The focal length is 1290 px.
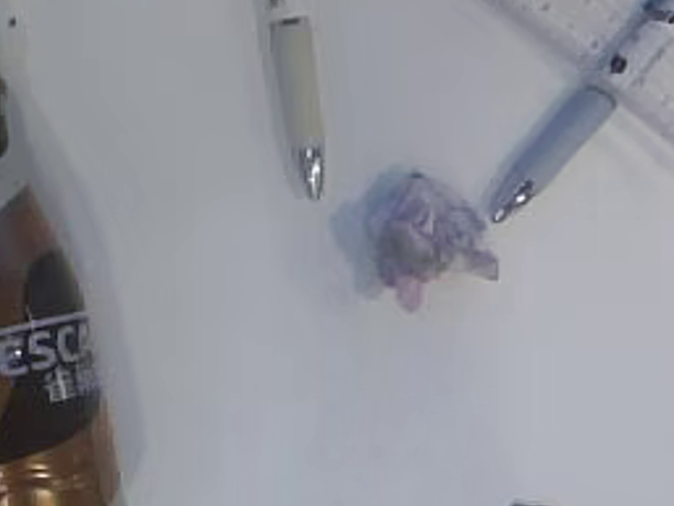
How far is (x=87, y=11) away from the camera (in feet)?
1.24

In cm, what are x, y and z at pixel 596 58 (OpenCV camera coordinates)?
(8.3, -6.3, 43.8)

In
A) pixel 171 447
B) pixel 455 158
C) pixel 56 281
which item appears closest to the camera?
pixel 56 281

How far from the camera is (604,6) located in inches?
17.34

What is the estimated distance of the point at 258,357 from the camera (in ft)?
1.30

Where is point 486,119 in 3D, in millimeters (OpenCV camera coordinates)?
(47, -43, 426)

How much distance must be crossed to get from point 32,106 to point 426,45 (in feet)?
0.42

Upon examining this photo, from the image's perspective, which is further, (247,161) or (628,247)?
(628,247)

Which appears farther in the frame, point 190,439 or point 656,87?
point 656,87

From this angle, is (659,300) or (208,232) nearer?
(208,232)

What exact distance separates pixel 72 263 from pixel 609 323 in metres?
0.18

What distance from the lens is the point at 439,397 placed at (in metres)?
0.42

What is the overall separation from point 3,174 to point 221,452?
115 mm

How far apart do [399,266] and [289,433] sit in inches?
2.43

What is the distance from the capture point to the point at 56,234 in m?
0.34

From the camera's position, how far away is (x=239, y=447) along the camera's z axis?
15.52 inches

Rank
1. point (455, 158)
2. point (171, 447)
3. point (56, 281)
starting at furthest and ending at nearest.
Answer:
point (455, 158)
point (171, 447)
point (56, 281)

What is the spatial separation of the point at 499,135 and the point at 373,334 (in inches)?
3.04

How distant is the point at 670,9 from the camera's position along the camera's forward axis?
442mm

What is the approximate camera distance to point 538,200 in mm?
433

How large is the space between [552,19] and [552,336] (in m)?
0.10

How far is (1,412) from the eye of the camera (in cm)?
31.3

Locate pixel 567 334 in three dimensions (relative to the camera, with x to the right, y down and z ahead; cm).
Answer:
(7.4, 2.7, 43.6)
